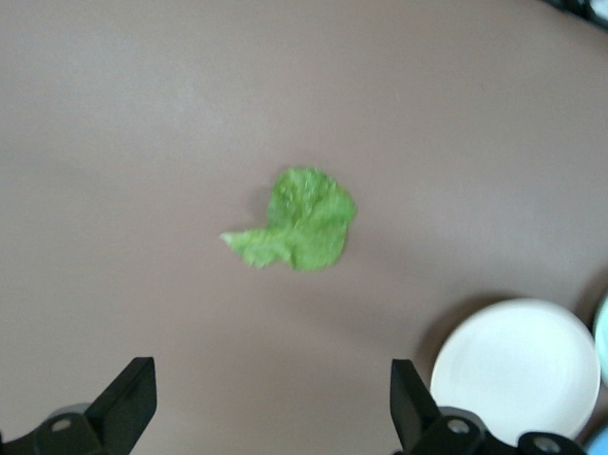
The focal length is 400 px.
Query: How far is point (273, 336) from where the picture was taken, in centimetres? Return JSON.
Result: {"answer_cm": 52.6}
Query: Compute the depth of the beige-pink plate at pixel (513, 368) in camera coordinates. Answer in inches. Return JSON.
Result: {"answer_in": 21.0}
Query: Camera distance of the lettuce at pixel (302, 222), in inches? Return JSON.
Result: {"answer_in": 19.7}
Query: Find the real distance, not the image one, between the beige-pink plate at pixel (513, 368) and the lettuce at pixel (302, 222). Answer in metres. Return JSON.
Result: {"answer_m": 0.344}
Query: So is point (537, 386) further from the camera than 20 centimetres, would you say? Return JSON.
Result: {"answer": true}
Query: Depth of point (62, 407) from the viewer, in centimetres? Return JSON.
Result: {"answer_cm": 52.7}
